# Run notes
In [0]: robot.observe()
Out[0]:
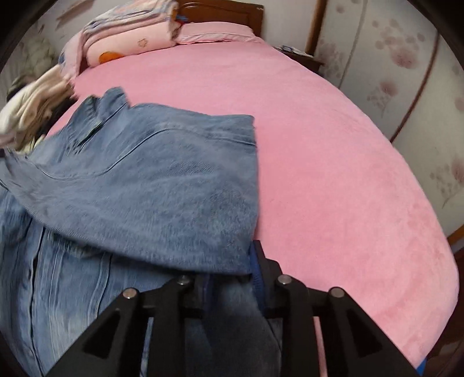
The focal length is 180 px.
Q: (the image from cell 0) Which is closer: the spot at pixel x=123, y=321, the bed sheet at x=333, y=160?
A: spot at pixel x=123, y=321
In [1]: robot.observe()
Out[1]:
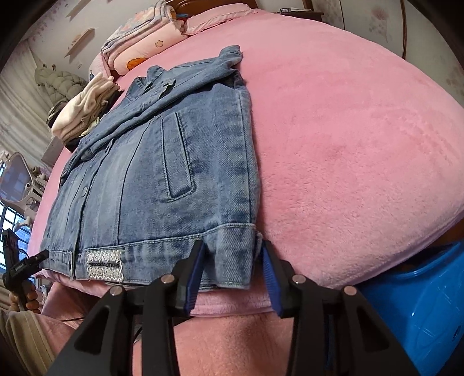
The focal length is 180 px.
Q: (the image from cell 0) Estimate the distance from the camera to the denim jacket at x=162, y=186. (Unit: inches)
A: 5.1
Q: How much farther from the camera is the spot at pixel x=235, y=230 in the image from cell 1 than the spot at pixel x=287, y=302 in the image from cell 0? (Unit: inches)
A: 1.5
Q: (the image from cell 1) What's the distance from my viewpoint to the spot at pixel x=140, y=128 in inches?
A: 8.9
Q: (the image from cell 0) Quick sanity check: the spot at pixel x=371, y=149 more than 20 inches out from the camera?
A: No
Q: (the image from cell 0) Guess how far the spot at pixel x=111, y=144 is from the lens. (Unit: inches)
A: 7.6
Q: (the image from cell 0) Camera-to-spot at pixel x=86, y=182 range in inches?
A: 6.1
